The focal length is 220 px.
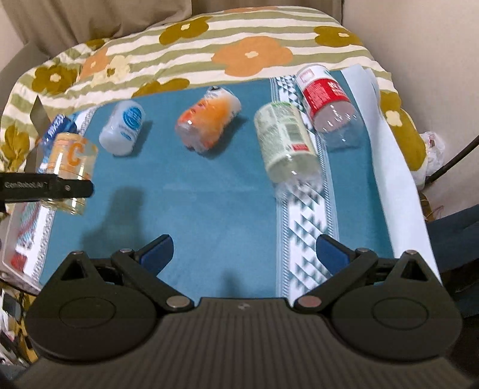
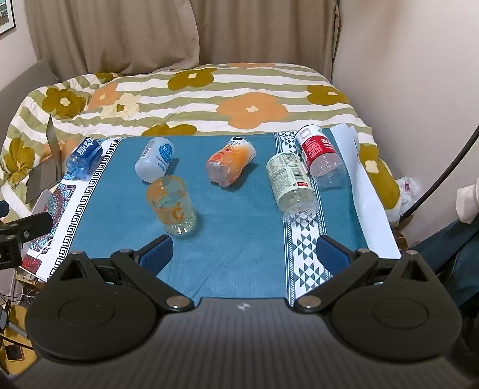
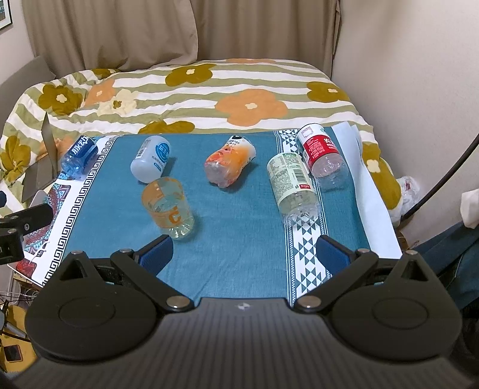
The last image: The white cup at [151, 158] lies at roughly 36 centimetres from the camera.
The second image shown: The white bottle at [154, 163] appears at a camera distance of 37 centimetres.
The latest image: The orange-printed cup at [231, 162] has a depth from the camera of 35 centimetres.
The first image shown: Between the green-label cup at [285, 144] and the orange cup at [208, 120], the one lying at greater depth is the orange cup.
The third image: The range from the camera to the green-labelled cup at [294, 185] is 31 centimetres.
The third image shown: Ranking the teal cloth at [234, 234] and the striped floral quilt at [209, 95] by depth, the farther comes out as the striped floral quilt.
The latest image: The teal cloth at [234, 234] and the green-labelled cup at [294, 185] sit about 11 centimetres from each other.
